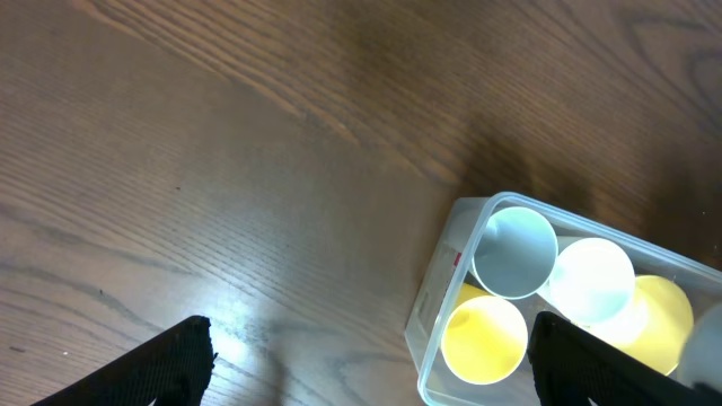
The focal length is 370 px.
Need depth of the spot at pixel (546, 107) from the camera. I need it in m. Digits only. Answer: 0.389
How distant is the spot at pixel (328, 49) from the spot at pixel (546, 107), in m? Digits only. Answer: 0.236
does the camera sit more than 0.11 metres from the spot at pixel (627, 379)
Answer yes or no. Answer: no
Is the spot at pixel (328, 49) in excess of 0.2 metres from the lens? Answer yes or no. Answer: yes
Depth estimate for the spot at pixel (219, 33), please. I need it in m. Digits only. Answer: 0.338
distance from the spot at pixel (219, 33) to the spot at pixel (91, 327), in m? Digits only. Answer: 0.304
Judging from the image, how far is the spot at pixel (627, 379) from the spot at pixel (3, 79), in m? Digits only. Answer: 0.462
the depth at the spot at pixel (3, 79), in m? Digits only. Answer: 0.317
